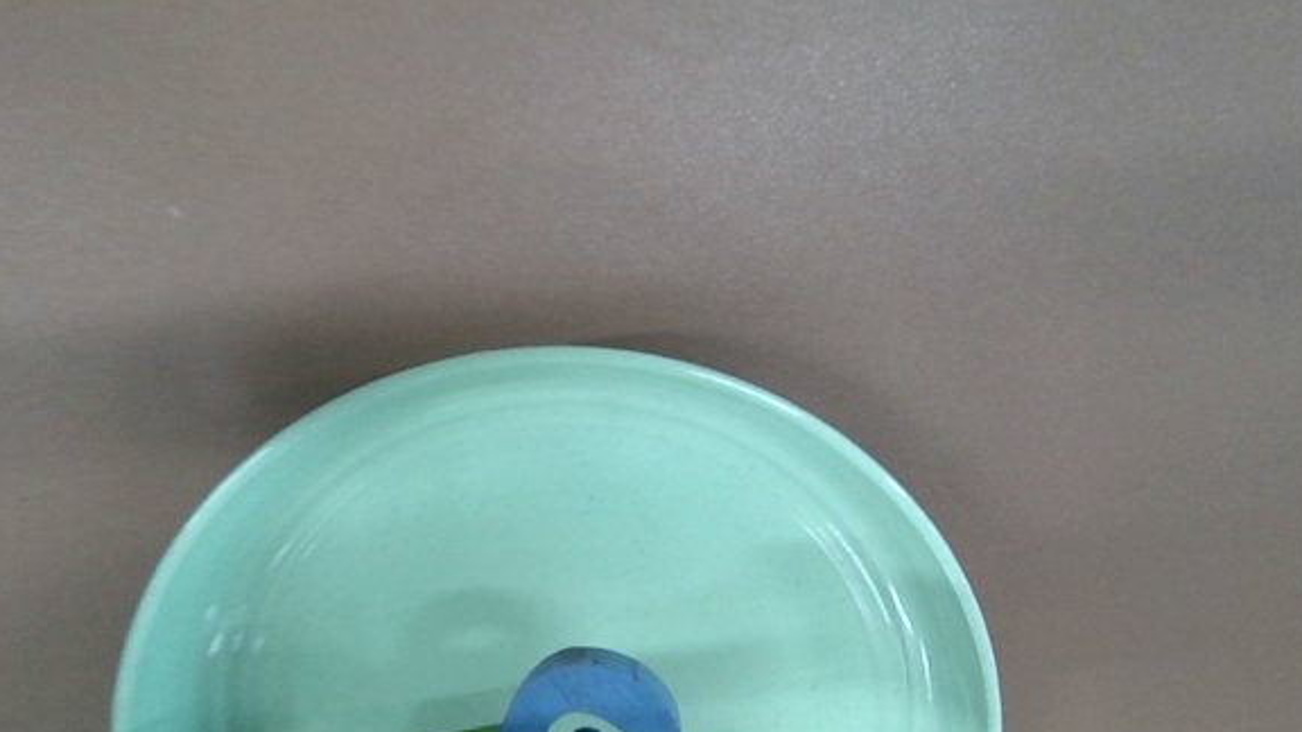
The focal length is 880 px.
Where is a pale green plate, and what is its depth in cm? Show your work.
Position in the image: (475, 513)
Endpoints: (134, 625), (977, 611)
Span in pixels = √((977 - 134)² + (625 - 611)²) = 843 px
Physical span ≈ 17.8 cm
Distance from the camera = focal length · physical span / span in pixels = 880 · 17.8 / 843 = 18.6 cm
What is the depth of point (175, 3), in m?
0.17
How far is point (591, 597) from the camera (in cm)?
20.6
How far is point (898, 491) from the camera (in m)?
0.18
